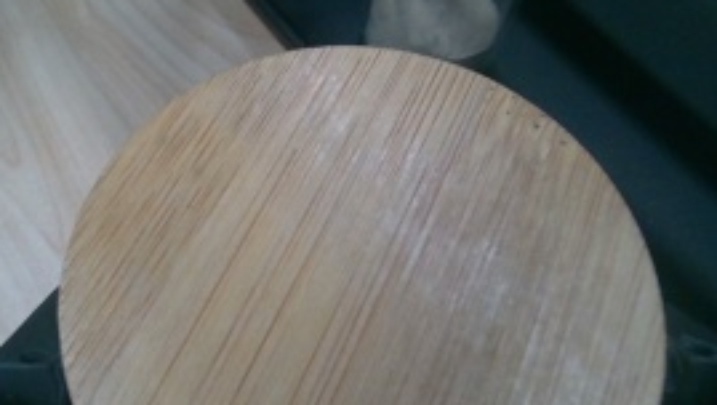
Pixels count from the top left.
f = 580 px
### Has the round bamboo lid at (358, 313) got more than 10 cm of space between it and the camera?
Nope.

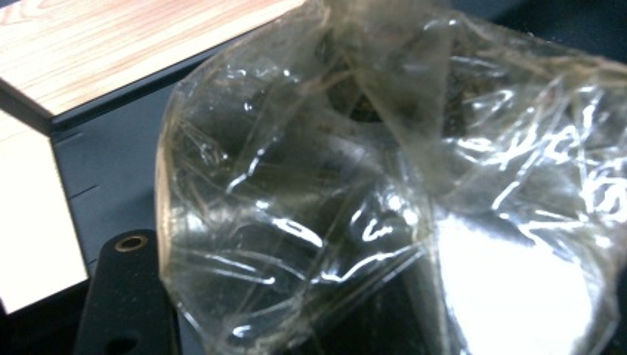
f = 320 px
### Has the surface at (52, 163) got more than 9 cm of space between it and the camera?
Yep.

